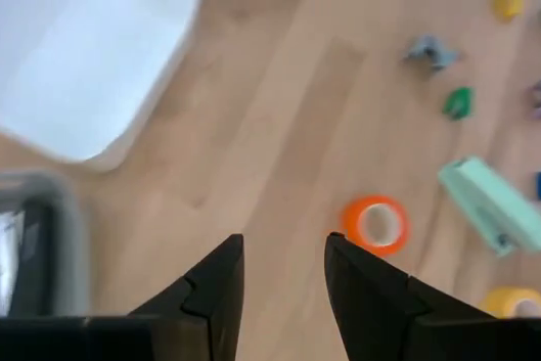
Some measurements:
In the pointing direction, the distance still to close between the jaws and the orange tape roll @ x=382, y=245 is 18.8 cm.
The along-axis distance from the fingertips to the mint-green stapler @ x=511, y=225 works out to 20.8 cm.
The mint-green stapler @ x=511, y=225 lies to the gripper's right.
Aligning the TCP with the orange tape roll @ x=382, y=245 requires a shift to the right.
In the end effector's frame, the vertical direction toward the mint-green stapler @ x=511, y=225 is down.
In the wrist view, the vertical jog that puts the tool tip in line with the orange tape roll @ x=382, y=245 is 10.8 cm down.
